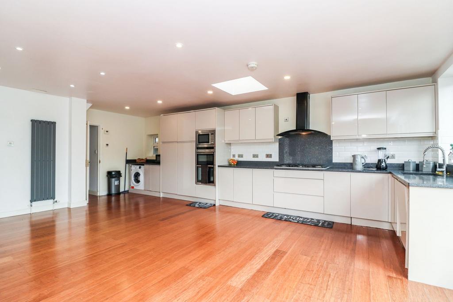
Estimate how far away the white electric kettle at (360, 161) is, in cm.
395.7
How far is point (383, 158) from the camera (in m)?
3.904
